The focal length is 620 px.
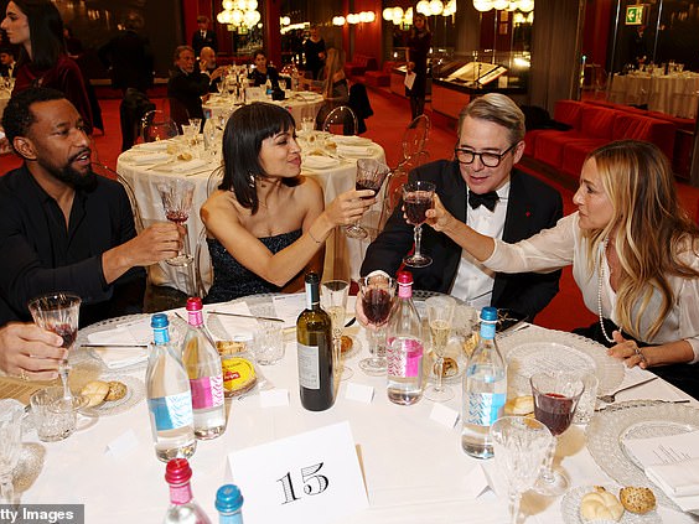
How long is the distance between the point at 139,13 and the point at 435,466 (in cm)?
1969

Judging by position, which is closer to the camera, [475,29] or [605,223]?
[605,223]

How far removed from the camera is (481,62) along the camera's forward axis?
1208 cm

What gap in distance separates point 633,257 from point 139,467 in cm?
168

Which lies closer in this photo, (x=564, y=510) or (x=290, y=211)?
(x=564, y=510)

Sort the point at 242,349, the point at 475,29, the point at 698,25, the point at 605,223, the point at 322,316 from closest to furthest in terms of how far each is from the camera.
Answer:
the point at 322,316 < the point at 242,349 < the point at 605,223 < the point at 698,25 < the point at 475,29

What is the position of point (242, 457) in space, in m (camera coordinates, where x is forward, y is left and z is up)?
(1.18, 0.20, -0.37)

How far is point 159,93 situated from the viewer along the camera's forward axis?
56.8 ft

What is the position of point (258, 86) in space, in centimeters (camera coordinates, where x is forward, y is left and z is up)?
(982, 145, 281)

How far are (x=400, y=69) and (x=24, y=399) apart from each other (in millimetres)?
16361

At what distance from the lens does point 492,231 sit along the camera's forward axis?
282 centimetres

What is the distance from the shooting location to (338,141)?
5.65 metres

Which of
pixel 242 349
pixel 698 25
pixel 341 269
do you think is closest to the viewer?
pixel 242 349

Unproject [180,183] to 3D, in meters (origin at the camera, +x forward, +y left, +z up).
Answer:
(4.34, 1.19, 0.55)

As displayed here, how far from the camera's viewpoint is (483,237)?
241 centimetres

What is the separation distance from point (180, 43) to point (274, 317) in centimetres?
1844

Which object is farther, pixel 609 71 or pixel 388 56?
pixel 388 56

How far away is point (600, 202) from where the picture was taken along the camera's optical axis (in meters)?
2.14

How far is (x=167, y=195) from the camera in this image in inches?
93.2

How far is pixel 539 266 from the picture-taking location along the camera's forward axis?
2516mm

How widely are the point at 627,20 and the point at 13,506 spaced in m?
11.0

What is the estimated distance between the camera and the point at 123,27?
59.7 ft

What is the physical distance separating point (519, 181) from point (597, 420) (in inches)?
58.4
